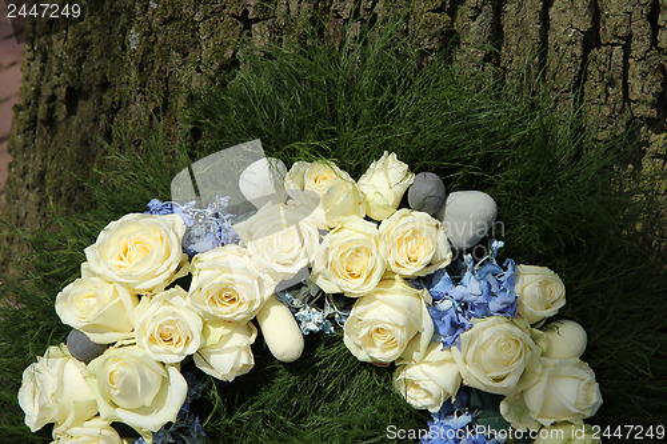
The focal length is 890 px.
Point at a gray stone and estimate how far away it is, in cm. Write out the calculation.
Pixel: (467, 218)
Edge pixels: (450, 243), (486, 194)
Size in the image = √((486 − 450)² + (243 − 194)²) = 61 px
Actual size ≈ 4.6 cm
Distance from the camera = focal length × actual size ÷ size in the image = 890 × 4.6 ÷ 61 = 67.1 cm
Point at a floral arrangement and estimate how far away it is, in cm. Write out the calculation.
Pixel: (303, 292)
Edge pixels: (59, 312), (563, 300)
Size in the image = √((563 − 59)² + (312 − 300)²) = 504 px
Actual size ≈ 37.6 cm
Distance from the camera = focal length × actual size ÷ size in the image = 890 × 37.6 ÷ 504 = 66.4 cm
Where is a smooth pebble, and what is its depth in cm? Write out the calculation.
Pixel: (280, 331)
Edge pixels: (268, 300), (294, 360)
Size in the image = √((294 − 268)² + (360 − 300)²) = 65 px
Actual size ≈ 4.8 cm
Distance from the camera = focal length × actual size ÷ size in the image = 890 × 4.8 ÷ 65 = 65.7 cm
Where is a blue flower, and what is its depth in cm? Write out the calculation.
Pixel: (470, 294)
Edge pixels: (431, 318), (515, 266)
Size in the image = √((515 − 431)² + (318 − 266)²) = 99 px
Actual size ≈ 7.4 cm
Distance from the camera = focal length × actual size ÷ size in the image = 890 × 7.4 ÷ 99 = 66.5 cm
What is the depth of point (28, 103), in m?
0.875
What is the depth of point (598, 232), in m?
0.685
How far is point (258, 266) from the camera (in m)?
0.659
